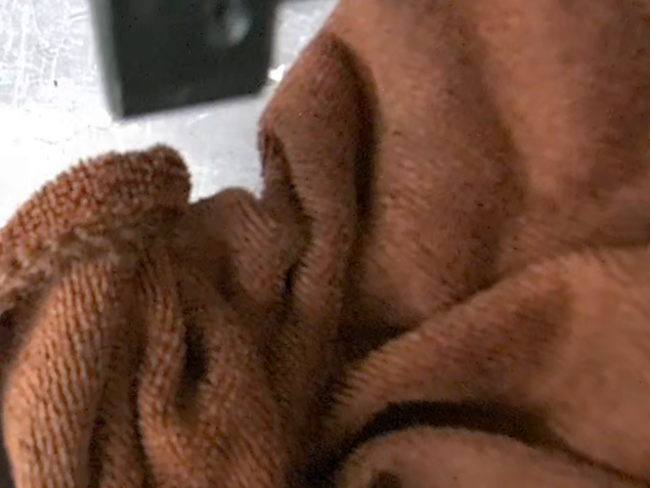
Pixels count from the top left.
I want the one farther from the camera, point (83, 278) or point (525, 124). -> Point (525, 124).
I want the one farther from the camera, point (177, 358) or point (390, 173). -> Point (390, 173).
Using depth, how far is point (177, 358) from the brown cloth at (603, 399)? Round it. -> 5 cm.
Distance between point (622, 12) and point (83, 278) please
Round it. -> 8 cm.
Not the pixel distance, the real one: how far is point (624, 246) from point (390, 173)? Round it. -> 3 cm.
At what distance from the camera does the brown cloth at (603, 399) appear? Round it. -> 9 cm.
